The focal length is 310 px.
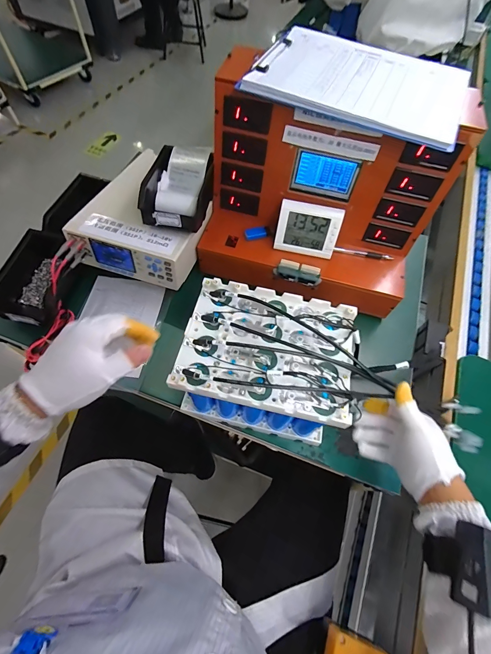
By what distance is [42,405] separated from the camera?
29.0cm

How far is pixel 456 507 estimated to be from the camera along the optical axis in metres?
0.327

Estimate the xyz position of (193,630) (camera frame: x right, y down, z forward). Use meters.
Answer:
(-0.048, 0.279, 0.282)

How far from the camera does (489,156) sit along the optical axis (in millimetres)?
1660

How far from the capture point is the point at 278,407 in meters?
0.387

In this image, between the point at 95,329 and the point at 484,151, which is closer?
the point at 95,329

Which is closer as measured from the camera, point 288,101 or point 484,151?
point 288,101

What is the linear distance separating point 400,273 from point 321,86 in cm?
34.5

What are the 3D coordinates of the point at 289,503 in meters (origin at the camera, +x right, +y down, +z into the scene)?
(0.085, 0.340, 0.593)

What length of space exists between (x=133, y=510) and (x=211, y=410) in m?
0.221

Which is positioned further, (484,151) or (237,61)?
(484,151)

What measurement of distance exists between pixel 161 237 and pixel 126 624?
0.510 metres

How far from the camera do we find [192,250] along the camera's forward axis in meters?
0.598

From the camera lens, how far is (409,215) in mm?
547

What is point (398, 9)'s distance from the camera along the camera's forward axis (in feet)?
3.069

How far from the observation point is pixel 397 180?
0.510 m

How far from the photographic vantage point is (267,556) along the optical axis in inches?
21.75

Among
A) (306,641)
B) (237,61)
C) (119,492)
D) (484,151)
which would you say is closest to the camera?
(306,641)

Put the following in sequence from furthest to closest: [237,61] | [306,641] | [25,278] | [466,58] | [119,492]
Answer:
1. [466,58]
2. [25,278]
3. [119,492]
4. [237,61]
5. [306,641]

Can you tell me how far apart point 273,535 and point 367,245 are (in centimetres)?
57.8

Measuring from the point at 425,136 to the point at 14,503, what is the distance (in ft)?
4.896

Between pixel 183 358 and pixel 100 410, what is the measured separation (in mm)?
411

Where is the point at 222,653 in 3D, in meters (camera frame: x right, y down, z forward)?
(-0.021, 0.292, 0.275)
